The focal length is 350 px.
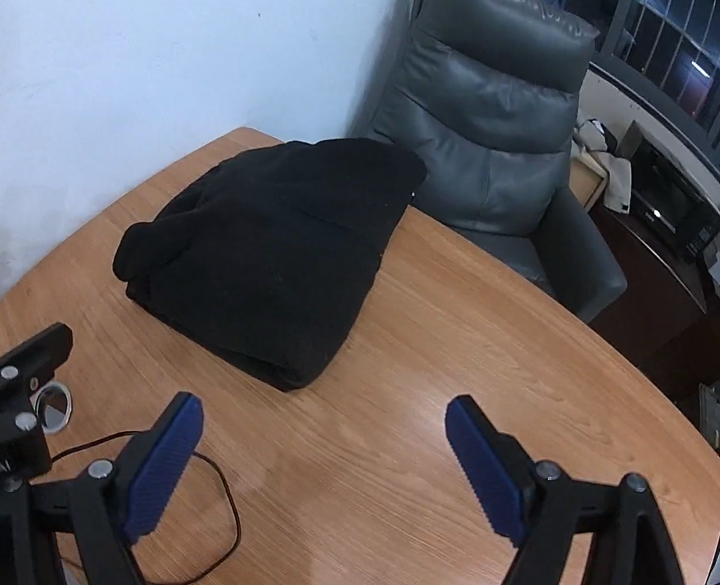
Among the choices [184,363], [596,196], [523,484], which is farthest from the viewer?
[596,196]

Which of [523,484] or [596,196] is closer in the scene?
[523,484]

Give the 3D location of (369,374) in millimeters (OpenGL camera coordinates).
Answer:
(12, -93, -394)

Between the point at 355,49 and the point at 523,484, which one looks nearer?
the point at 523,484

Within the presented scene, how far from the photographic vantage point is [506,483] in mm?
74

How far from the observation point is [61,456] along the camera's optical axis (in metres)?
0.26

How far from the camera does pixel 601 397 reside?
0.42m

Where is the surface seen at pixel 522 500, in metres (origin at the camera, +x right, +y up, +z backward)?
(0.041, -0.050, -0.068)

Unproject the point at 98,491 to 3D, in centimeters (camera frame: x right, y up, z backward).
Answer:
(-6.2, -4.8, -5.6)

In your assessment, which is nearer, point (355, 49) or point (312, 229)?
point (312, 229)

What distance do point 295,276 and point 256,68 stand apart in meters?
0.54

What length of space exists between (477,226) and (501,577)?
3.050 feet

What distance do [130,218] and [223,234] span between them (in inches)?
11.37

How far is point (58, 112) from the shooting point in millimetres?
310

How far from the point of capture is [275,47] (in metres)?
0.59

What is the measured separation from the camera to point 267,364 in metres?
0.37

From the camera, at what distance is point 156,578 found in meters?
0.21

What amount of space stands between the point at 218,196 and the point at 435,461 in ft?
1.27

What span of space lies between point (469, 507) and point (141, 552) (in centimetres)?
35.3

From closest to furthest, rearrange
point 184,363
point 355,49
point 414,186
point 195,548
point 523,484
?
point 523,484, point 195,548, point 184,363, point 414,186, point 355,49

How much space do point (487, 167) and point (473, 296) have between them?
2.030 feet

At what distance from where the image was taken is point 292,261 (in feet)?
1.16

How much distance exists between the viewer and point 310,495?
304 millimetres
